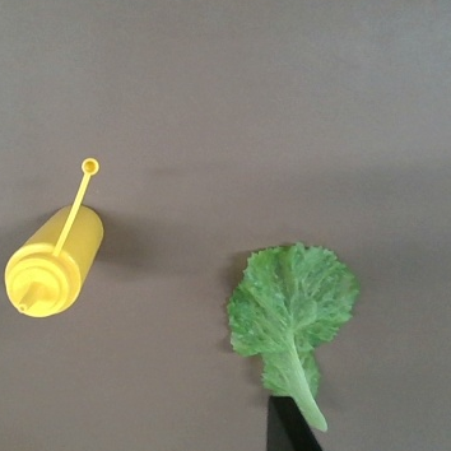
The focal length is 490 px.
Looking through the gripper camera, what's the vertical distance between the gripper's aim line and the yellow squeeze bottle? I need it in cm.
Looks like 1.6 centimetres up.
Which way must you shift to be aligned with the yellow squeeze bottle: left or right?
I'm going with left.
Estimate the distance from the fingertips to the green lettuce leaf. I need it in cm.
It's 30.3 centimetres.
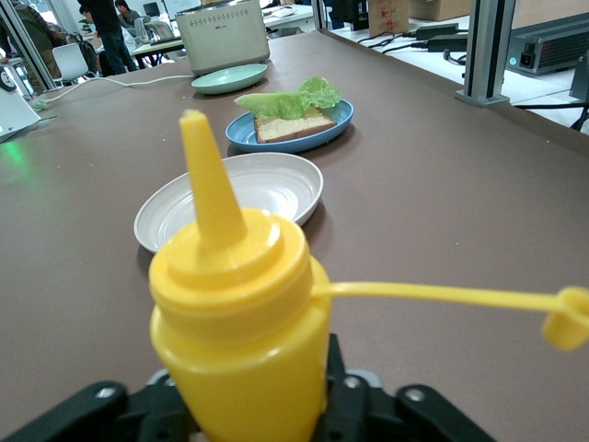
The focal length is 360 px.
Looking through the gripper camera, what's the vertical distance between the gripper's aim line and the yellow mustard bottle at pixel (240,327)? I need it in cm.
Looks like 4.7 centimetres up.
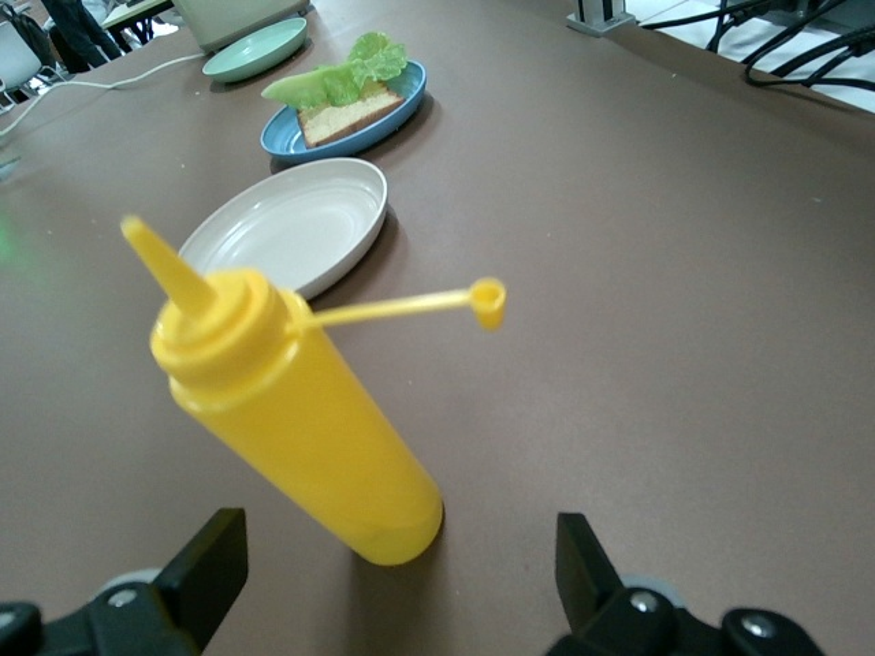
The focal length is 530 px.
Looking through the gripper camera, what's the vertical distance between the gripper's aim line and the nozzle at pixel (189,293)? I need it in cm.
Looks like 7.2 centimetres up.
